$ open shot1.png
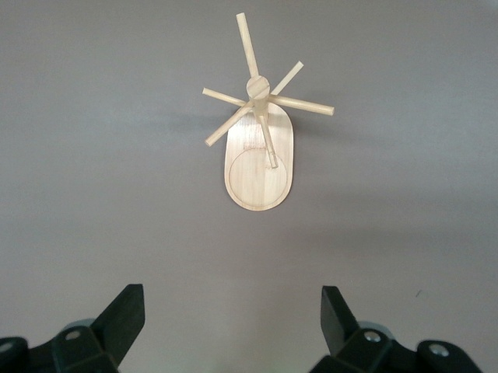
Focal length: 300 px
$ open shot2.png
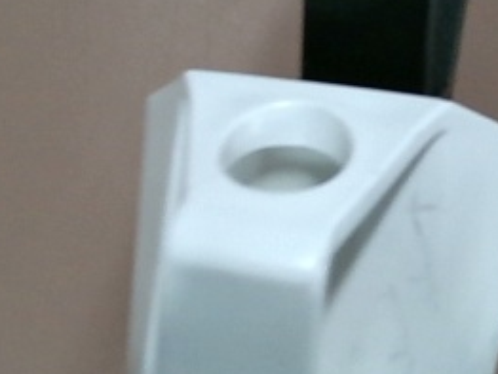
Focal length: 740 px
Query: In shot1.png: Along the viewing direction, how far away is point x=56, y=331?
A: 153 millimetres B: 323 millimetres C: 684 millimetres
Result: C
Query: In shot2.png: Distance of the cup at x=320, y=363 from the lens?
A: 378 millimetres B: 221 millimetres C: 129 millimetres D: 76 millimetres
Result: C
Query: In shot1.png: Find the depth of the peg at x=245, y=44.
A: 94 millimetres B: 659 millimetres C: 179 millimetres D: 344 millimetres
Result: D
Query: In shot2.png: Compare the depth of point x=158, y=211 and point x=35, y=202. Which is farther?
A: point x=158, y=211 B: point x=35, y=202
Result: B
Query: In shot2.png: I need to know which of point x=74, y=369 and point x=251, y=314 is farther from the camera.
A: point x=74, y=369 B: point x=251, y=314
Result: A
